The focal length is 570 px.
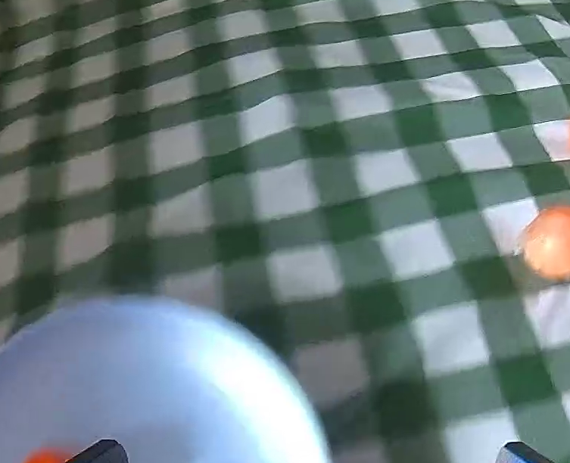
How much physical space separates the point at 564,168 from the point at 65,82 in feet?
1.209

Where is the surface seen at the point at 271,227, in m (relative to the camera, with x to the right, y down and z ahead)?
(-0.008, -0.002, 0.312)

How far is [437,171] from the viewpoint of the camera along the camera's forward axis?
32.1 centimetres

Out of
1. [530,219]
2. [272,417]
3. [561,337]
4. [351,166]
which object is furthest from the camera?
[351,166]

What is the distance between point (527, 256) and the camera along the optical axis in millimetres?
273

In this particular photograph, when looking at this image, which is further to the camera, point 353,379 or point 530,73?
point 530,73

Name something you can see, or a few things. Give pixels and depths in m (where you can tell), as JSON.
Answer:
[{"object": "light blue bowl", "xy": [135, 381], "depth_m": 0.253}, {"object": "orange fruit", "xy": [45, 462]}]

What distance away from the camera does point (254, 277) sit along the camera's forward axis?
0.294 m

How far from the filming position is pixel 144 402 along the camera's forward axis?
248 millimetres

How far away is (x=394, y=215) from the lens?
307 mm

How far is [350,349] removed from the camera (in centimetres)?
26.3

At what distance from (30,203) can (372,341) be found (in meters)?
0.236

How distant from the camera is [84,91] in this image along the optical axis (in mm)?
407

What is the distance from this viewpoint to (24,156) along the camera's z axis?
1.217 feet

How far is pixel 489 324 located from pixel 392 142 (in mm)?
130

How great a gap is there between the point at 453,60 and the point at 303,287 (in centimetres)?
20.8

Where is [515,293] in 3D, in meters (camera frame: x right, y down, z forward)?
(0.117, 0.029, 0.269)

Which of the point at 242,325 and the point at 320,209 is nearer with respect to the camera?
the point at 242,325
